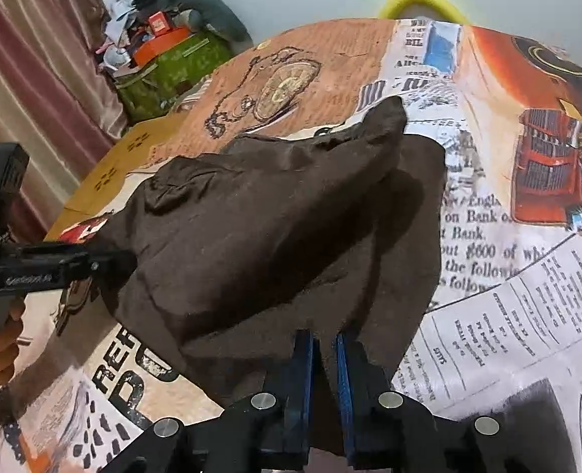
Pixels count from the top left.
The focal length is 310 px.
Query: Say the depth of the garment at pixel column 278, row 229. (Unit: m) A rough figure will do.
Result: 0.14
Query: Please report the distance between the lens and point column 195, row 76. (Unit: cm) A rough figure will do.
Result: 134
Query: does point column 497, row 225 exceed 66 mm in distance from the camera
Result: yes
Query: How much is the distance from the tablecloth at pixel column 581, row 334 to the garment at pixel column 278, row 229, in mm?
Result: 148
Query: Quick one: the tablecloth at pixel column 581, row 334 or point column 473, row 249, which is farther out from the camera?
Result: point column 473, row 249
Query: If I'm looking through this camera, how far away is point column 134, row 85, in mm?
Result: 1368
